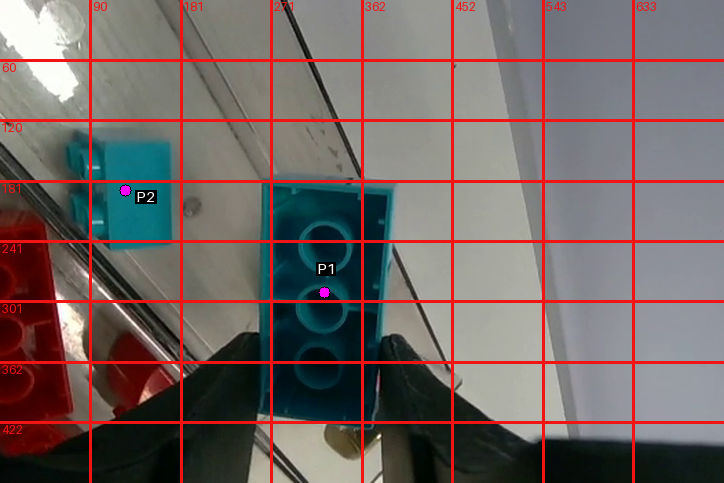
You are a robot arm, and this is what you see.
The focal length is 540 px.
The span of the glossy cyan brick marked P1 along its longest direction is 63 mm.
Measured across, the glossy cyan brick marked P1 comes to 31 mm.
